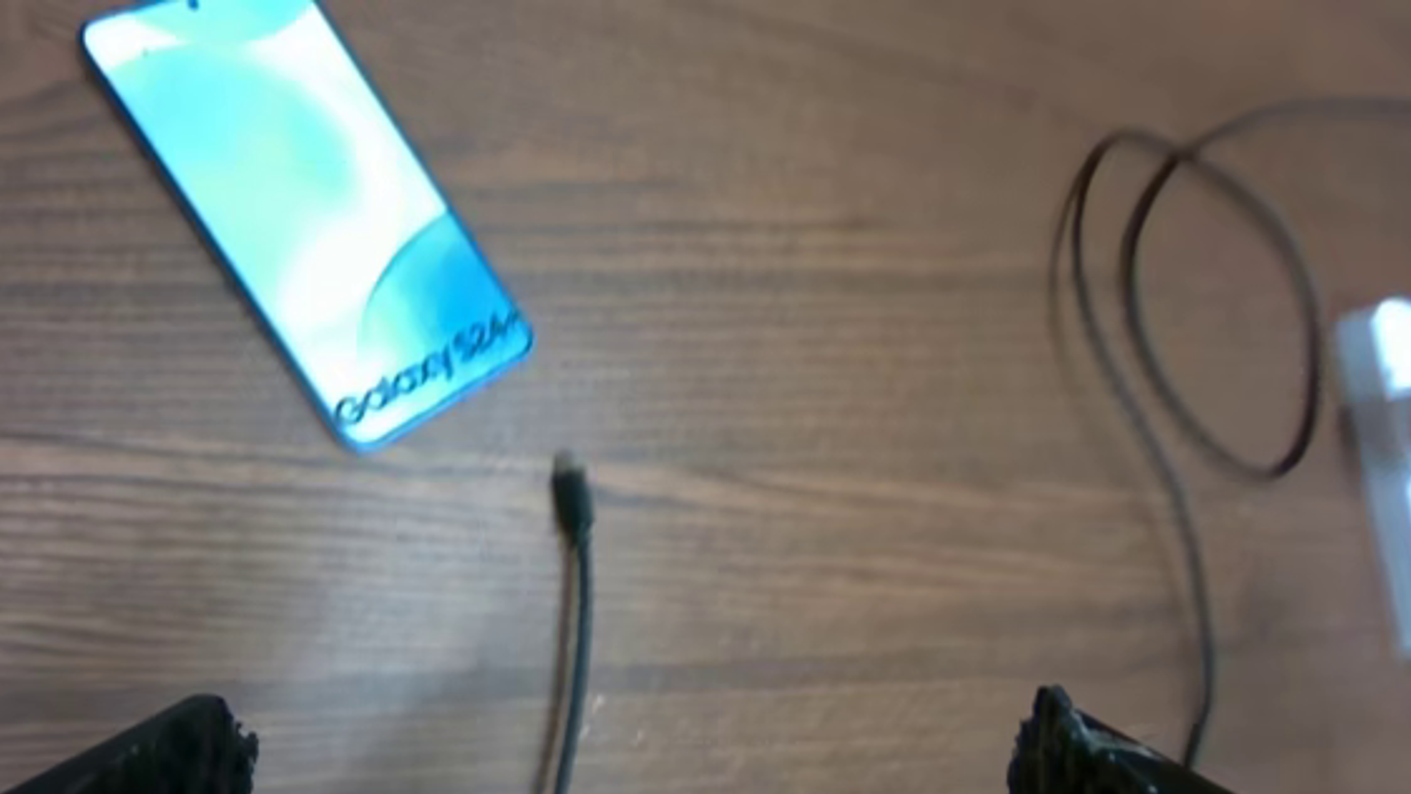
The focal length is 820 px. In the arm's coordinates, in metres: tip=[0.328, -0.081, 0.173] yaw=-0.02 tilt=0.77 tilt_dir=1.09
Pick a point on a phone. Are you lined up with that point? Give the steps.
Phone: pixel (317, 204)
Spot straight below the gripper: (407, 669)
Gap right in the picture ≈ -0.040 m
Gap up in the picture ≈ 0.149 m
Picture right, in the arm's axes = (cos(yaw), sin(yaw)) = (cos(-0.02), sin(-0.02)) = (1.000, -0.020)
Picture up, in the arm's axes = (-sin(yaw), cos(yaw)) = (0.020, 1.000)
Move = gap right × picture right + gap up × picture up = -0.040 × (1.000, -0.020) + 0.149 × (0.020, 1.000) = (-0.037, 0.150) m
New position = tip + move = (0.328, -0.081) + (-0.037, 0.150) = (0.291, 0.069) m
Distance to move = √((-0.037)² + 0.150²) = 0.154 m
Lined up (within 0.02 m)? 0.154 ≥ 0.02, so no
